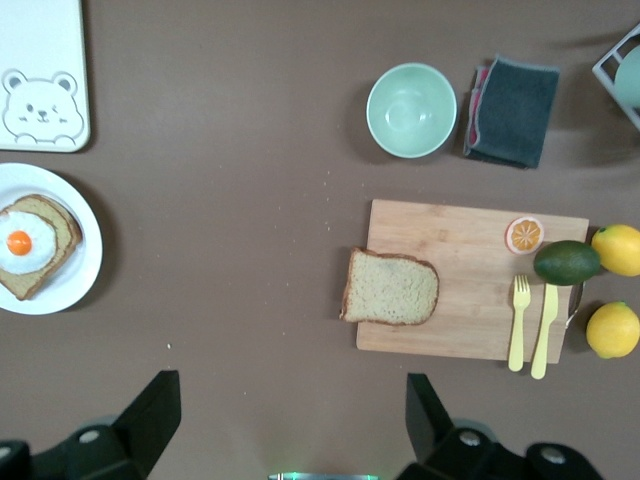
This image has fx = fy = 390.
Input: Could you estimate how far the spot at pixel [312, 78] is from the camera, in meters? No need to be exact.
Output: 0.55 meters.
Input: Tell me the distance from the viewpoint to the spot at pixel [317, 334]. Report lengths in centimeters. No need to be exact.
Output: 63 centimeters.
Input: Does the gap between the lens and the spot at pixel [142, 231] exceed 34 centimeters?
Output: Yes.
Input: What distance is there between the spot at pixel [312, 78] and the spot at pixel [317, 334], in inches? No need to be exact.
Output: 15 inches.
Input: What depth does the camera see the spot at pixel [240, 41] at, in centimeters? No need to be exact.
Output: 54 centimeters.
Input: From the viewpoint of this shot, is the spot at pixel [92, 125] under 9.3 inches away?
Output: No.
